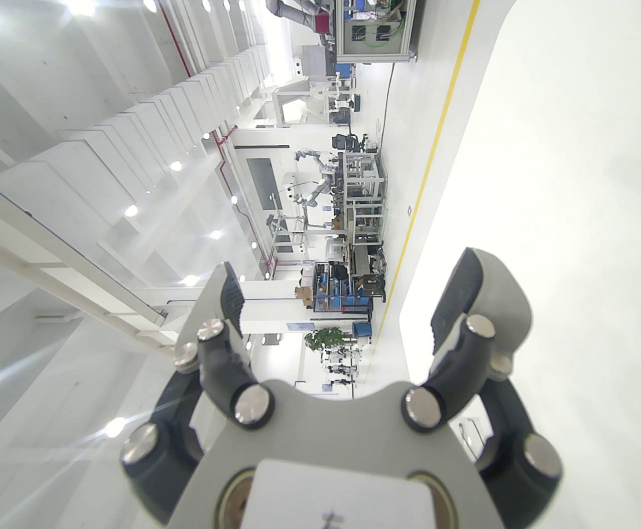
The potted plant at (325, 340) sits 20.5 ft from the camera.
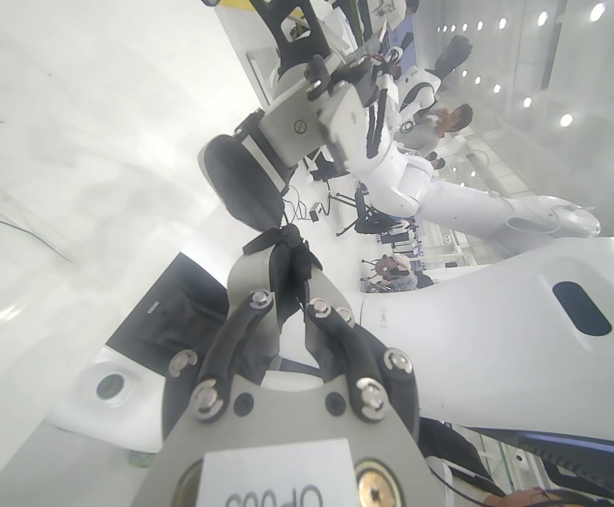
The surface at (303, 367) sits 1.4 ft from the camera.
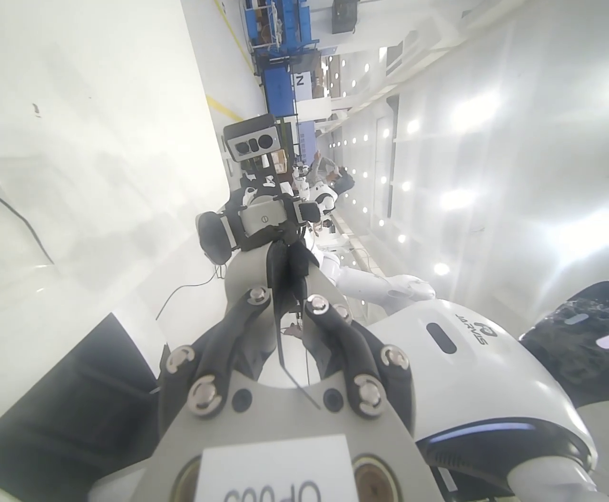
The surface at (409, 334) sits 1.4 ft from the camera.
